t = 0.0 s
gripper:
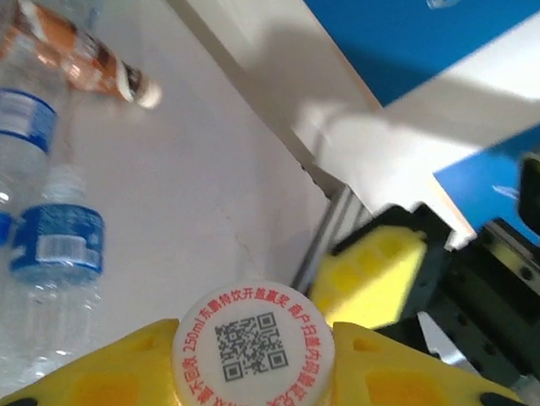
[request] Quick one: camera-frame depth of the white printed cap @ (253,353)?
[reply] 7.8 centimetres
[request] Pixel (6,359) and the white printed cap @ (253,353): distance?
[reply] 30.0 centimetres
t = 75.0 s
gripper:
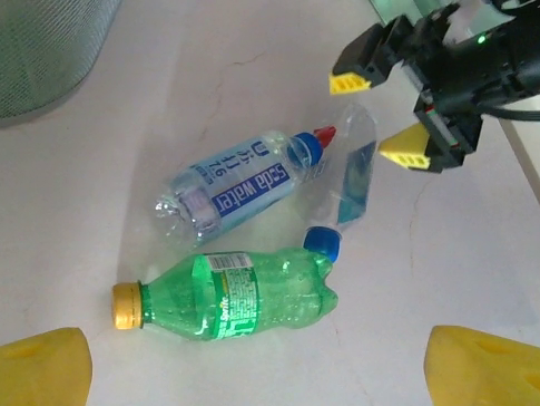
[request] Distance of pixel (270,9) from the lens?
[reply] 50.2 centimetres
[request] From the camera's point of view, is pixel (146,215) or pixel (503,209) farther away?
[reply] Pixel (503,209)
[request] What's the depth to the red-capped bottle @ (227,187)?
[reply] 31.9 centimetres
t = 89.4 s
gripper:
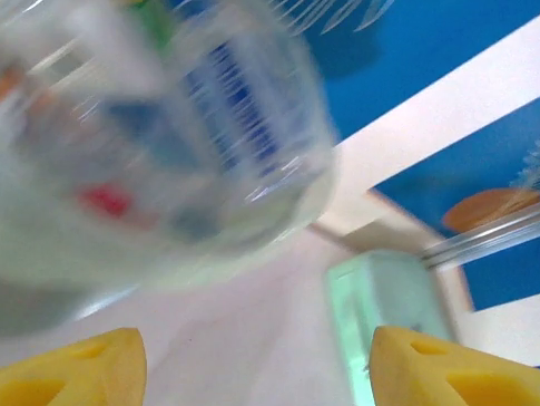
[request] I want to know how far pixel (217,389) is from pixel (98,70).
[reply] 40.4 centimetres
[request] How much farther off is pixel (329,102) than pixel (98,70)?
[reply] 34.1 centimetres
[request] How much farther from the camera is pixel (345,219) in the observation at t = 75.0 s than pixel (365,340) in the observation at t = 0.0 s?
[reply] 31.0 centimetres
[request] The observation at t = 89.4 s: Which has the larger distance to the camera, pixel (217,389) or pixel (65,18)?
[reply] Pixel (217,389)
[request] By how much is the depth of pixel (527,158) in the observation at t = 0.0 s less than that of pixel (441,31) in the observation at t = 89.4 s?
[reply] 37.6 centimetres
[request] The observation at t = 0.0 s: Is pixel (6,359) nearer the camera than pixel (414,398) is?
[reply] No
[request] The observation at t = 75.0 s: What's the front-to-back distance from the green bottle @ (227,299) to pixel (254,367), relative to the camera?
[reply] 5.5 centimetres
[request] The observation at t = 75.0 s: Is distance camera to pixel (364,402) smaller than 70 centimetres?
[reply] Yes
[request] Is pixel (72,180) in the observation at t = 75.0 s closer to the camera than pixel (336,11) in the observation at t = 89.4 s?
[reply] Yes
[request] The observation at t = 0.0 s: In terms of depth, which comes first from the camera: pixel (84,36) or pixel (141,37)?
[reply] Pixel (84,36)
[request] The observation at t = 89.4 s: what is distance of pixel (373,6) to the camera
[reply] 48.2 centimetres
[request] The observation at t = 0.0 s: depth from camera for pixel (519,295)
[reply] 18.6 centimetres
